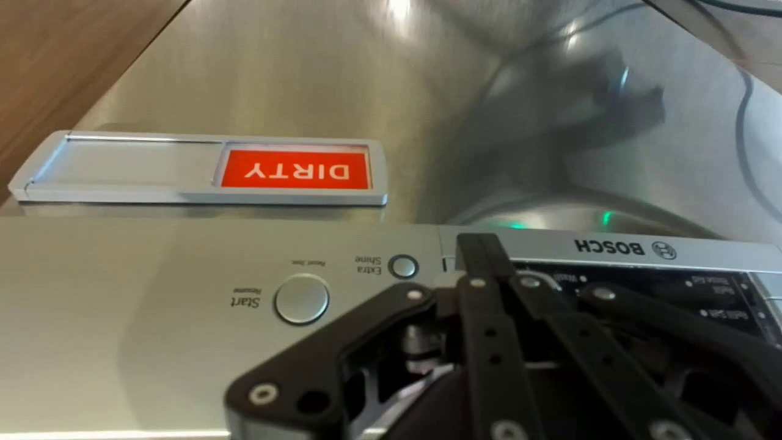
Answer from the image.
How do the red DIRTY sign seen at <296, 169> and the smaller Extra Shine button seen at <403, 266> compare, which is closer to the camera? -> The smaller Extra Shine button
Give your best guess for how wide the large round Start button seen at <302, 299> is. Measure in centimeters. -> 2.2 cm
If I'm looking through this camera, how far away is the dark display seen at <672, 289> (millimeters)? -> 205 mm
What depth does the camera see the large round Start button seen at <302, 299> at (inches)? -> 7.0 in
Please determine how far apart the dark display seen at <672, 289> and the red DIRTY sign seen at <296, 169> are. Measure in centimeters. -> 19.3 cm
